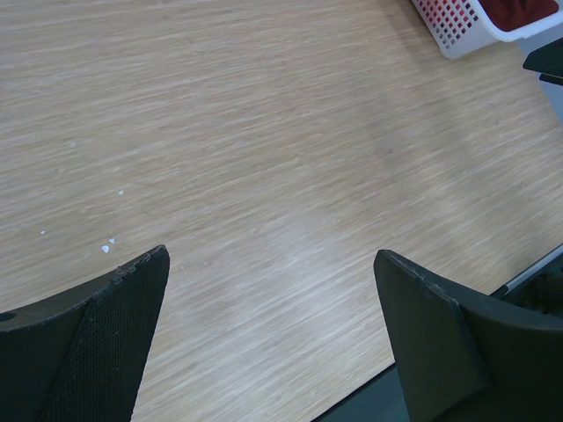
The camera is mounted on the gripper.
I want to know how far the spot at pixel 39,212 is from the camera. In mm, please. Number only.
340
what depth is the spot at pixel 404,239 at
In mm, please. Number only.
467
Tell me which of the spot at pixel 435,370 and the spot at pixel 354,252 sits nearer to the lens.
spot at pixel 435,370
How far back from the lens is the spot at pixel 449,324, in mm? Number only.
89
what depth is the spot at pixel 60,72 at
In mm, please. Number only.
377
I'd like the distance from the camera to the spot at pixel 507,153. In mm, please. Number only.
568
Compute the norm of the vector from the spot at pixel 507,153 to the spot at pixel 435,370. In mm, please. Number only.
594
